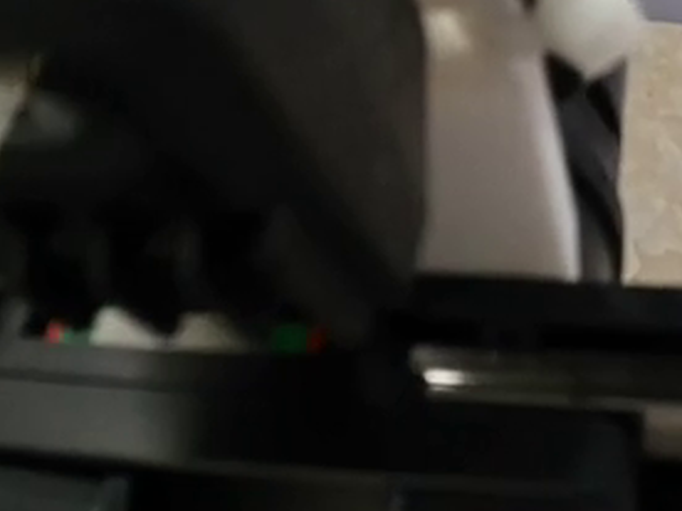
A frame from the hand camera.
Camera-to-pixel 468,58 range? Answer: 3.9 inches
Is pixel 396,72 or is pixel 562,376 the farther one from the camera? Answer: pixel 562,376
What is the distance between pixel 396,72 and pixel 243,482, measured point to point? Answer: 2.0 inches
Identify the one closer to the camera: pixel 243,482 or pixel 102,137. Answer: pixel 102,137
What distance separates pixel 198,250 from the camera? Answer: 3.2 inches
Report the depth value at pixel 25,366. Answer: 4.9 inches
